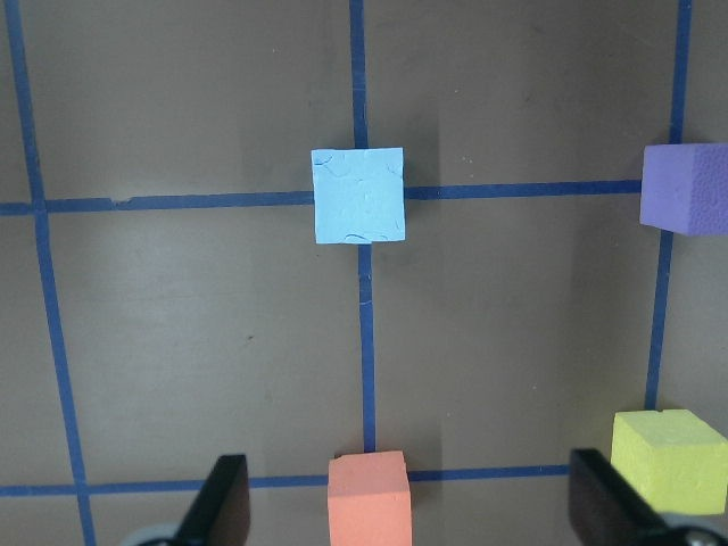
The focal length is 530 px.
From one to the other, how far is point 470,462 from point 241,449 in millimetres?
195

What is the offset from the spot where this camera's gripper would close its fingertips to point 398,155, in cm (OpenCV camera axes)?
(0.7, -13.4, 17.9)

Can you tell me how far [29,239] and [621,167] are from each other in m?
0.458

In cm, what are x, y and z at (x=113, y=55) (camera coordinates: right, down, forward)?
(-18.5, -15.4, 37.6)

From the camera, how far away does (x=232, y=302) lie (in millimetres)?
417

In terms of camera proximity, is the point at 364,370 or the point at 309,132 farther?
the point at 364,370

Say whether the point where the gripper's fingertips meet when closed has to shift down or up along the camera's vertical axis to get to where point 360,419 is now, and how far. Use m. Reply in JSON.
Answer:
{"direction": "down", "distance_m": 0.066}

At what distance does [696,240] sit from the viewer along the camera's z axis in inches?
16.42

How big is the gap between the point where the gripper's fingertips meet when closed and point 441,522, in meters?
0.349

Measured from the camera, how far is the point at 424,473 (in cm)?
45.3

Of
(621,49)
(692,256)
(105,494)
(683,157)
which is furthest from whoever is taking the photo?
(105,494)

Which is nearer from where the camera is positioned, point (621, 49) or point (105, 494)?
point (621, 49)

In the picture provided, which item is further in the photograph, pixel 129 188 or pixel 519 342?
pixel 519 342

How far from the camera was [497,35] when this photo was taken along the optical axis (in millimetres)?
381

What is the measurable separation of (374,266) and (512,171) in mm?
129

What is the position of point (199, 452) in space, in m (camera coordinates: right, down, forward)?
(-0.144, 0.154, 0.443)

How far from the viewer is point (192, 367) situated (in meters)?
0.427

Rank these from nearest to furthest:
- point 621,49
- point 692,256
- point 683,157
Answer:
point 683,157, point 621,49, point 692,256

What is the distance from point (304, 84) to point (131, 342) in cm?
24.4

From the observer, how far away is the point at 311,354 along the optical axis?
16.84 inches

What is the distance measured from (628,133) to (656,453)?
241 millimetres

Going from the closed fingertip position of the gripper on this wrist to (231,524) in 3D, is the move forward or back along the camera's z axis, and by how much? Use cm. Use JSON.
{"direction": "back", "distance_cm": 3.2}

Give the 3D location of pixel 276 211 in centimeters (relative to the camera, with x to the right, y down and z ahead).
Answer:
(-7.2, -4.5, 40.3)

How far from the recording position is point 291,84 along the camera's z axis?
15.14 inches

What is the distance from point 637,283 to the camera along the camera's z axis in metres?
0.423

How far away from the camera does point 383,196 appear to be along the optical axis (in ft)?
1.129

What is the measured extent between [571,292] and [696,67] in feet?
0.626
